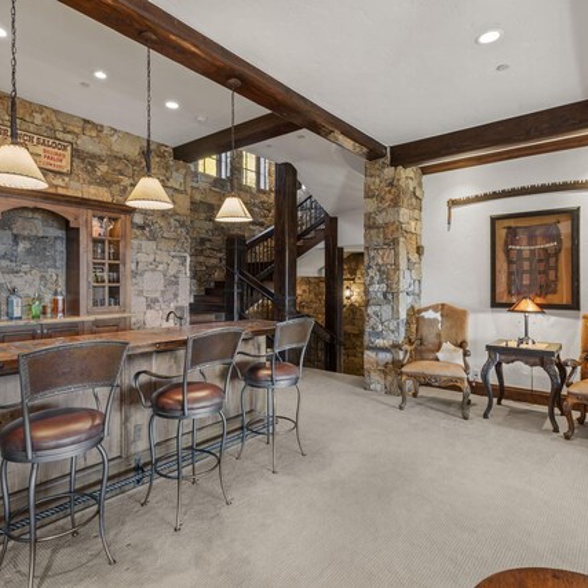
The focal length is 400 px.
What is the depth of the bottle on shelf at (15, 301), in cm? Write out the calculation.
Endpoints: (13, 286), (14, 320)
Real size ≈ 32.7 cm
Size in pixels = √((14 − 13)² + (320 − 286)²) = 34 px
Distance from the camera = focal length × real size ÷ size in pixels = 400 × 32.7 ÷ 34 = 384.7 cm
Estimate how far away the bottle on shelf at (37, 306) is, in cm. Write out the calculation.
Endpoints: (37, 293), (36, 319)
Real size ≈ 26.4 cm
Size in pixels = √((37 − 36)² + (319 − 293)²) = 26 px
Distance from the camera = focal length × real size ÷ size in pixels = 400 × 26.4 ÷ 26 = 406.2 cm
